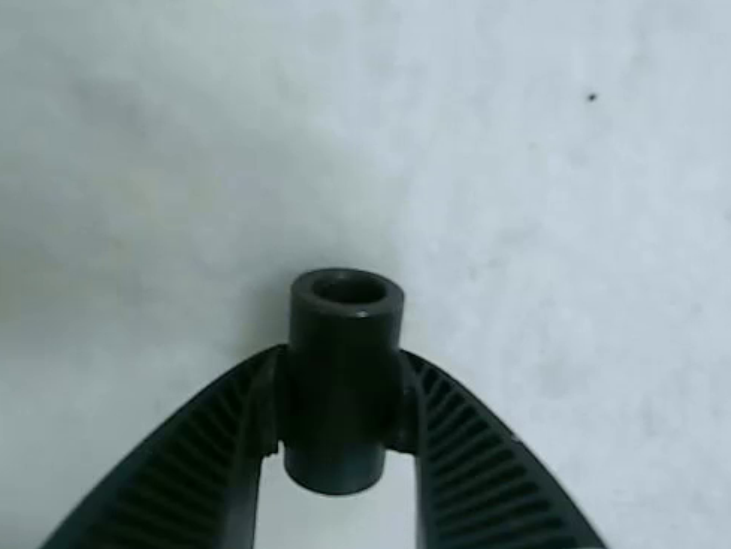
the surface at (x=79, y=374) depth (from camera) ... 140 mm
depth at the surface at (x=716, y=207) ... 127 mm
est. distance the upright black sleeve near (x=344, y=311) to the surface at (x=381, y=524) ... 72 mm
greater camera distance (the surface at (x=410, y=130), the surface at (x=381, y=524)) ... The surface at (x=381, y=524)
